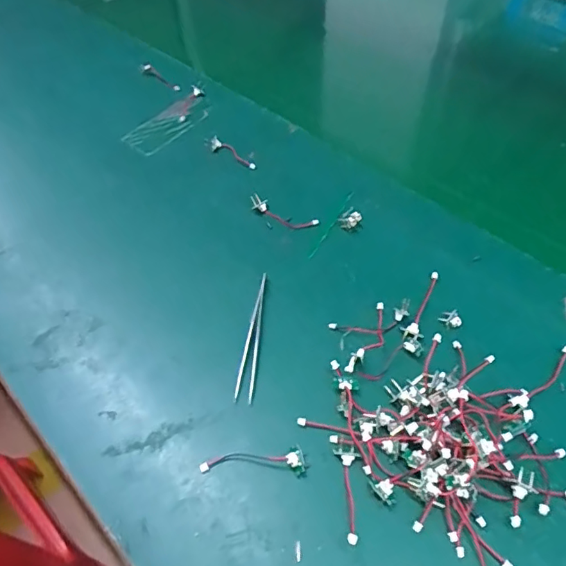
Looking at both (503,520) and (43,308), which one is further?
(43,308)

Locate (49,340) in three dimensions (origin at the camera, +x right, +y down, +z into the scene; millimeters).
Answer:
(-170, 42, 359)

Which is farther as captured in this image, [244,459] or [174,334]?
[174,334]

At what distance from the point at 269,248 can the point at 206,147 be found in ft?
0.512

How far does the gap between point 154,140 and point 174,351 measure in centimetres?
26.6

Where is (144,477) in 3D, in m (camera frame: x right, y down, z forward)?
(-0.083, 0.116, 0.294)

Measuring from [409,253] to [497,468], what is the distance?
176 mm

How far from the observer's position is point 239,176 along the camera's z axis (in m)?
0.471

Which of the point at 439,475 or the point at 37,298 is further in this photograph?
the point at 37,298

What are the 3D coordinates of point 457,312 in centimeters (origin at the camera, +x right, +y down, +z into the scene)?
(12.7, 2.1, 35.8)

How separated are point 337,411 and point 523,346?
141 mm

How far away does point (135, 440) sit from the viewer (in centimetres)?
30.6

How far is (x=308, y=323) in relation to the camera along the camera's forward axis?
0.357m

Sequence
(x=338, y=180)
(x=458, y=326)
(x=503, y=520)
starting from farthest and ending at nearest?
(x=338, y=180), (x=458, y=326), (x=503, y=520)

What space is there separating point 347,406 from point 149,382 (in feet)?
0.441

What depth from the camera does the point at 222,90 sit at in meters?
0.559

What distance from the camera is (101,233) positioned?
447mm

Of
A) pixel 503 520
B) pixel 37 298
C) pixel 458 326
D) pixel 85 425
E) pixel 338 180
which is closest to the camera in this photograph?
pixel 503 520

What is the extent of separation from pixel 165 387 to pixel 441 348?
18.9 centimetres

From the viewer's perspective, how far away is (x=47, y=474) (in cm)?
107.4

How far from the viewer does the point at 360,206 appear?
0.434 metres

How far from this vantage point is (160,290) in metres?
0.394

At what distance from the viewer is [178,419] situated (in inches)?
12.40
